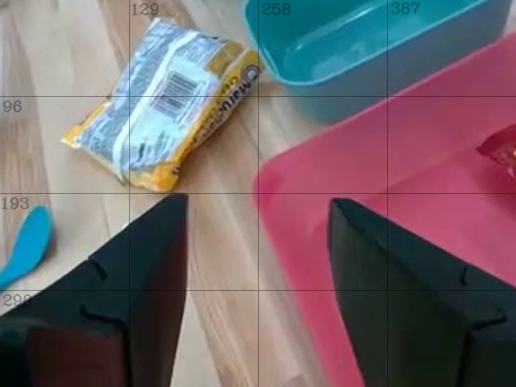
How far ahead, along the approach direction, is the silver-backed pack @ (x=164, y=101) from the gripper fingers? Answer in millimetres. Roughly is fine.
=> about 252 mm
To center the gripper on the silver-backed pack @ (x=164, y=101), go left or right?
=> left
